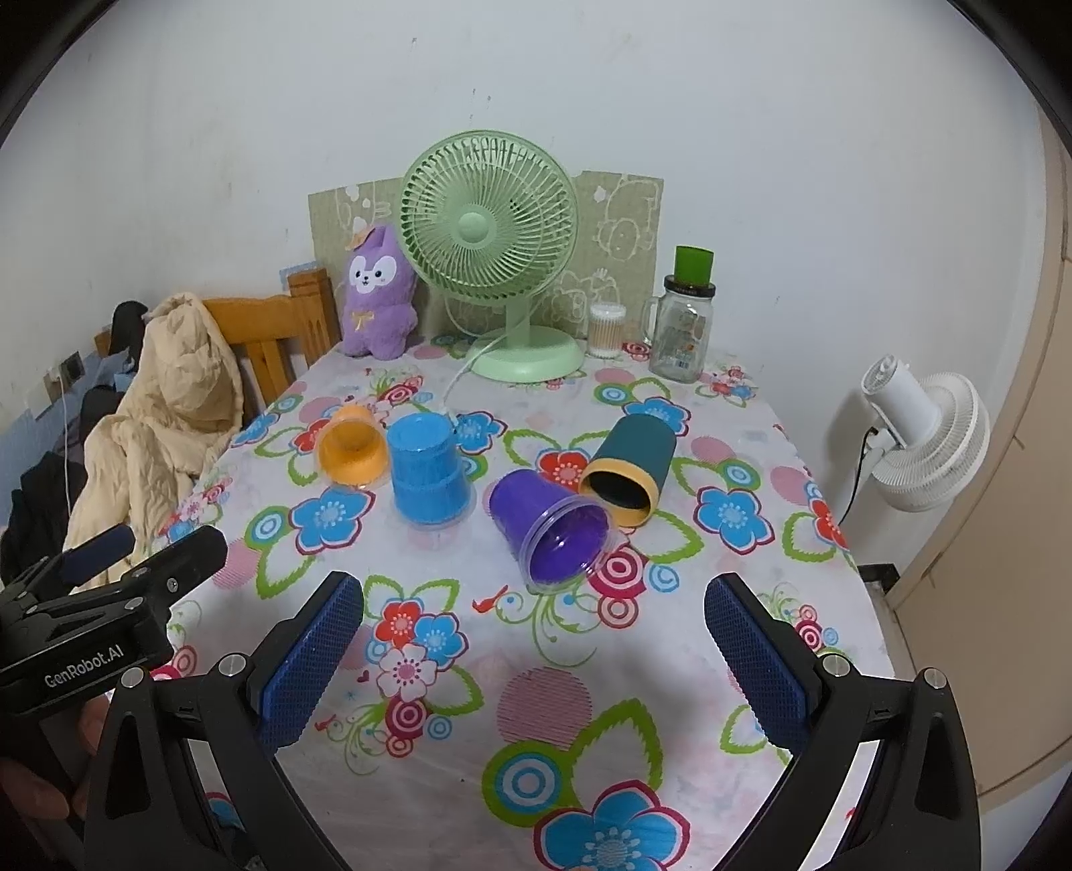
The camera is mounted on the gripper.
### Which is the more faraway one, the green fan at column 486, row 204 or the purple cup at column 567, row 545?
The green fan.

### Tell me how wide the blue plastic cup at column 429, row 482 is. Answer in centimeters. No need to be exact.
Approx. 6 centimeters.

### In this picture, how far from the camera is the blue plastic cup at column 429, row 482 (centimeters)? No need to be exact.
Approx. 31 centimeters.

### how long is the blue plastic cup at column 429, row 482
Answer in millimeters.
Approx. 93 millimeters.

